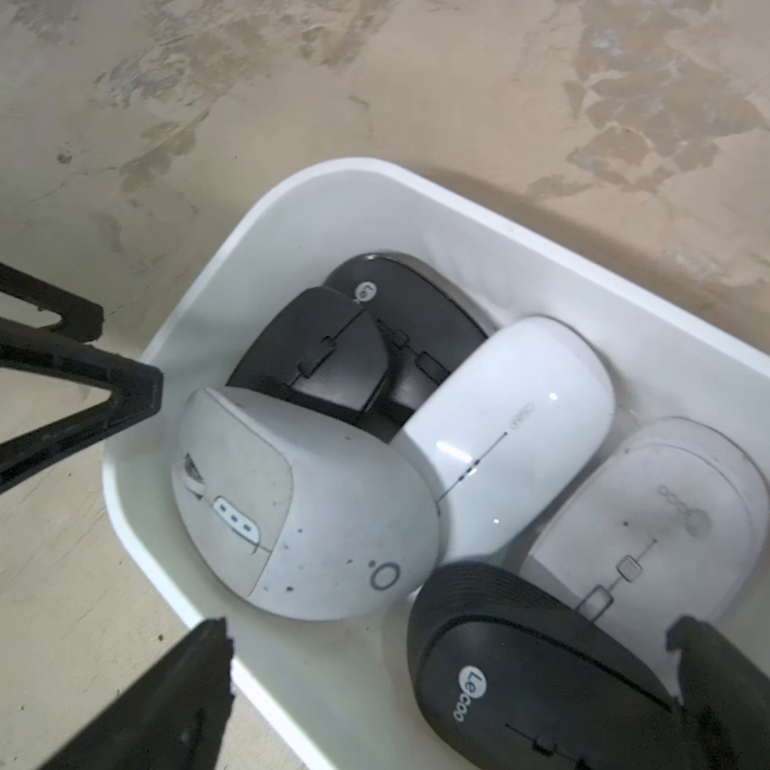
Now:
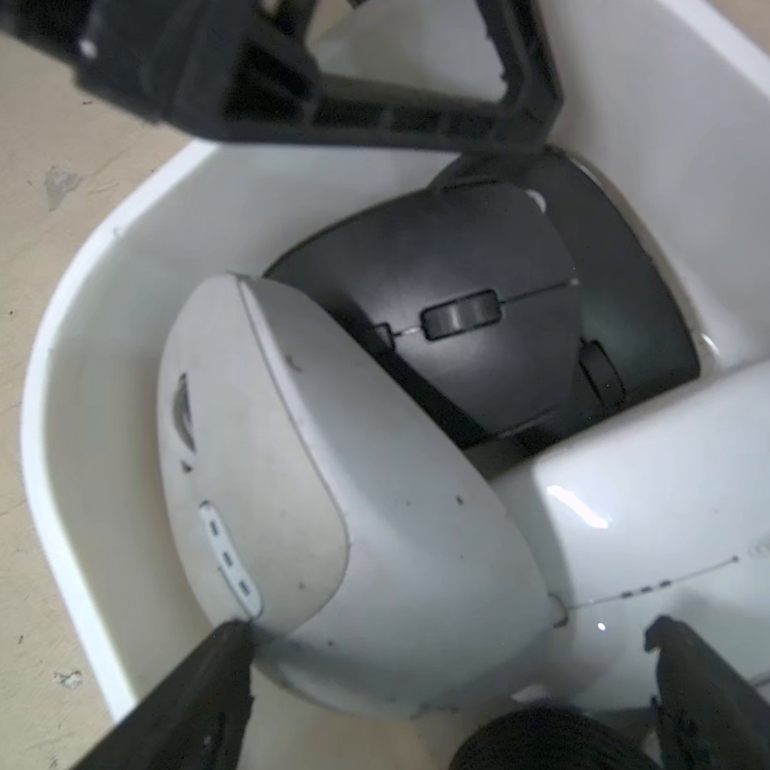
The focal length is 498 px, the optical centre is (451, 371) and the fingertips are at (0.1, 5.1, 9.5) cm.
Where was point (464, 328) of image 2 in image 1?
[320, 361]
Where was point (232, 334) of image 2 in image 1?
[207, 410]
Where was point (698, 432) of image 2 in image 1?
[471, 376]
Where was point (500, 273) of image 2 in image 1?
[327, 326]
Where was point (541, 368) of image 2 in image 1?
[369, 366]
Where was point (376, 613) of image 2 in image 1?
[317, 498]
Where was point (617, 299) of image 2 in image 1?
[429, 324]
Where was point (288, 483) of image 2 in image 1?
[251, 455]
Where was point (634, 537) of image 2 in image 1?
[456, 443]
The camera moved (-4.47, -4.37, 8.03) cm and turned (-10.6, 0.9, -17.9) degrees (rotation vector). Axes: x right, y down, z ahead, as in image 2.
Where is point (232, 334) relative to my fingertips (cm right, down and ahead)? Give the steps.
Same point in image 1: (207, 410)
Lens distortion: small, but non-square pixels can throw off triangulation
Depth ≈ 9.8 cm
Right of the camera = (x - centre x) * depth / focal length = (232 - 451) * 9.8 / 498 = -4.3 cm
Down from the camera = (y - centre y) * depth / focal length = (334 - 371) * 9.8 / 498 = -0.7 cm
From the fingertips = (right, down, depth) - fingertips = (-4.3, -0.7, 9.8) - (0.1, 5.1, 9.5) = (-4.4, -5.8, 0.3) cm
Between the fingers? no
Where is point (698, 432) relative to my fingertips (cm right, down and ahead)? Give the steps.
Same point in image 1: (471, 376)
Lens distortion: small
Without the rotation = (471, 376) rotated by (10.6, -0.9, 17.9) degrees = (475, 289)
Disparity in x = 475 - 698 = -223 px
Pixels from centre = 475 - 451 = 24 px
Depth = (focal length * move right - pixels from centre * move ahead) / disparity = (498 * (-4.47) - 24 * 8.03) / (-223) = (-2226.06 - 192.72) / (-223) = -2418.78 / (-223) = 10.8 cm
Right of the camera = (x - centre x) * depth / focal length = (698 - 451) * 10.8 / 498 = 5.4 cm
Down from the camera = (y - centre y) * depth / focal length = (432 - 371) * 10.8 / 498 = 1.3 cm
From the fingertips = (right, down, depth) - fingertips = (5.4, 1.3, 10.8) - (0.1, 5.1, 9.5) = (5.3, -3.8, 1.3) cm
Between the fingers? no
